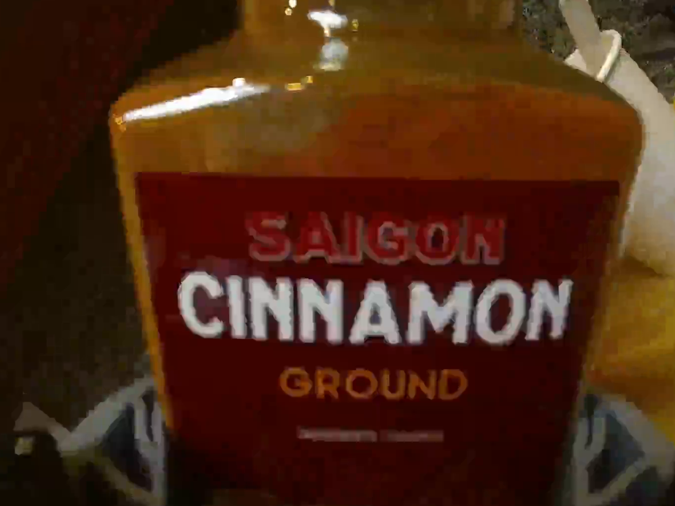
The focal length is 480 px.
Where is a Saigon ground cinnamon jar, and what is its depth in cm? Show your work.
Pixel: (374, 196)
Endpoints: (113, 140), (608, 266)
Size in the image = sqrt((608 - 113)^2 + (266 - 140)^2) = 511 px
Real size: about 7.3 cm
Depth = focal length * real size / size in the image = 480 * 7.3 / 511 = 6.9 cm
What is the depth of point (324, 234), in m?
0.065
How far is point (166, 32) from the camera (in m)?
0.542
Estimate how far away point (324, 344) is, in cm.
7.1
